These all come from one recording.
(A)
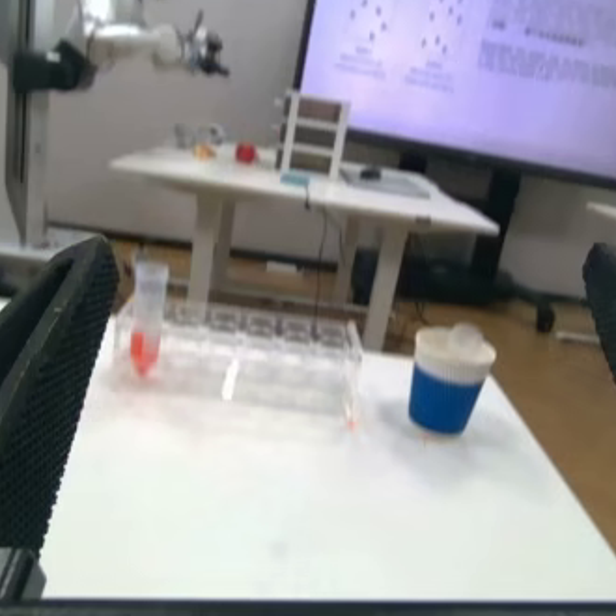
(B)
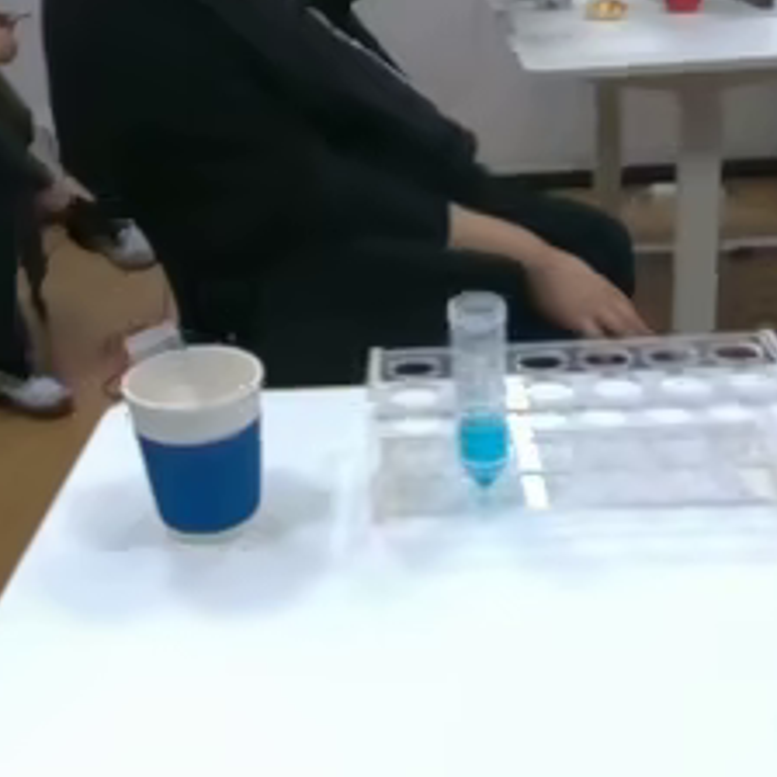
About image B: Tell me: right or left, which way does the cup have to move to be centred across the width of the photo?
right
